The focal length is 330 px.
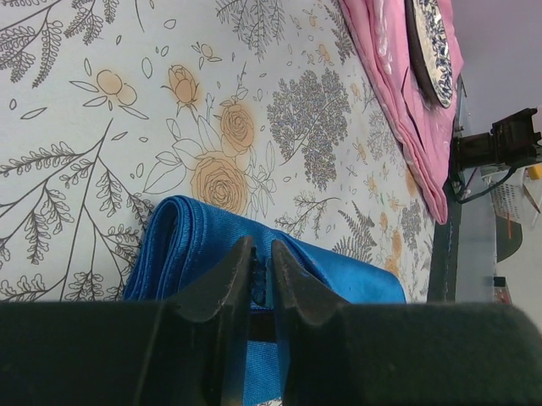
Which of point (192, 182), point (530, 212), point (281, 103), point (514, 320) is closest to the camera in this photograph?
point (514, 320)

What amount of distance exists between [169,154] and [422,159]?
0.36 metres

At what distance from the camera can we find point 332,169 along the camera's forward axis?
10.66 inches

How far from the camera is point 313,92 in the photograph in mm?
263

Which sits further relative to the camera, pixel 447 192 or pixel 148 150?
pixel 447 192

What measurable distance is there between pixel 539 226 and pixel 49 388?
164.3 cm

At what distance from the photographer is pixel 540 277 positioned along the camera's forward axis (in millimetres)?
1278

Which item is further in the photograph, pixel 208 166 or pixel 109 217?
pixel 208 166

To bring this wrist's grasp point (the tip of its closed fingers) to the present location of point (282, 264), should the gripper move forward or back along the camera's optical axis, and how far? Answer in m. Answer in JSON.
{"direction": "back", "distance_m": 0.041}

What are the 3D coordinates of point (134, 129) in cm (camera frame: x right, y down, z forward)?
(-5.6, -3.3, 14.3)

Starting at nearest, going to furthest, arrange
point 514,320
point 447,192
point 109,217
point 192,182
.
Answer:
1. point 514,320
2. point 109,217
3. point 192,182
4. point 447,192

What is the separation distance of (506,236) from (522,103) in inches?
21.78

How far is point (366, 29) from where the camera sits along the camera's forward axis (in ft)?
1.08

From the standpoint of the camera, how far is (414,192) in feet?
1.42

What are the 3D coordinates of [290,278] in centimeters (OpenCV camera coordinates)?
(0.7, 2.1, 9.5)

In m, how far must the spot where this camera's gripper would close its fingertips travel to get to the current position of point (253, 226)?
0.02

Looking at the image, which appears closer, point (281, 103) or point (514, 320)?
point (514, 320)

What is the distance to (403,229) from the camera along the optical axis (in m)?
0.38

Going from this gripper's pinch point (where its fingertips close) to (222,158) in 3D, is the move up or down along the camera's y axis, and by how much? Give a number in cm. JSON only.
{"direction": "up", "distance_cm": 4.4}

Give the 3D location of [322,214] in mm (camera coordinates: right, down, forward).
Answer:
(44, 6, 251)

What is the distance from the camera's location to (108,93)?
0.14 m

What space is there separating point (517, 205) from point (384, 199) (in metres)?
0.97

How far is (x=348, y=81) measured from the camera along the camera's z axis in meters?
0.32

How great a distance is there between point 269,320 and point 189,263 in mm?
70

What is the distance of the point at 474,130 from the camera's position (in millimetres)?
900

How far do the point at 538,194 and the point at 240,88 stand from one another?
1.18 m

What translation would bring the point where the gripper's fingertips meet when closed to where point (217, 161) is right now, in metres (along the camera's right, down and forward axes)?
(-0.024, -0.042, 0.028)
